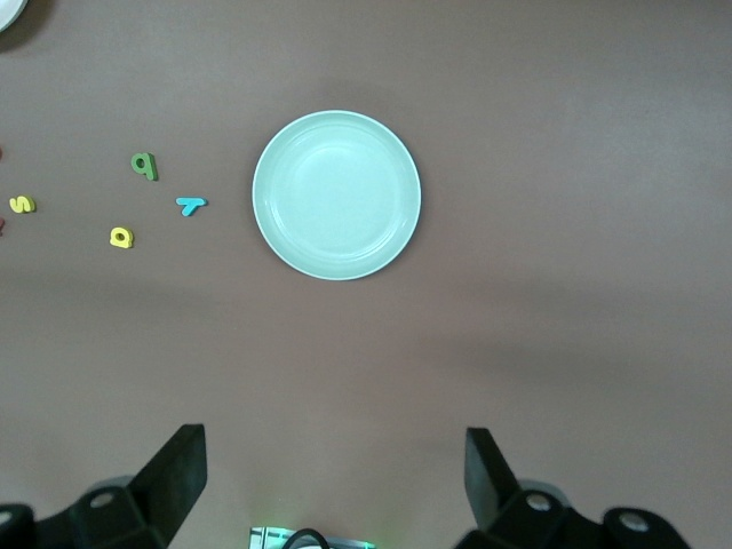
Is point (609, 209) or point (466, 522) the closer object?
point (609, 209)

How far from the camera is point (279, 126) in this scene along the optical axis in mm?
528

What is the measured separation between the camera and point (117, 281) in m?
0.583

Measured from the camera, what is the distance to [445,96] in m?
0.514

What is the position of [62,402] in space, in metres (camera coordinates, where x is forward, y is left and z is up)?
(0.630, 0.441, -0.181)

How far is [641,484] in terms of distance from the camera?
632 millimetres

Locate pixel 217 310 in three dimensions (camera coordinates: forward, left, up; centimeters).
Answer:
(58.8, 20.1, -4.6)

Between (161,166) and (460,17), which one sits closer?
(460,17)

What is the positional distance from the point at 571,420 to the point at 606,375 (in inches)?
3.12

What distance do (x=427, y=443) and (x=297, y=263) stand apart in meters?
0.315

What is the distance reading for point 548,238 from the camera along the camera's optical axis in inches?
21.70

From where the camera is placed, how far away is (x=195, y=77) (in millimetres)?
517

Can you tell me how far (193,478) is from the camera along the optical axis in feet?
0.461

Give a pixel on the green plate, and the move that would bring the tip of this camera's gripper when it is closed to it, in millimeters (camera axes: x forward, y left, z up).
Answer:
(336, 193), offset (377, 28, 160)

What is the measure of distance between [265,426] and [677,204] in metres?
0.612

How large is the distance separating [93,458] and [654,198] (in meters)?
0.850

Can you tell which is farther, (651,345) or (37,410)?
(37,410)

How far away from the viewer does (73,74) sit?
520 millimetres
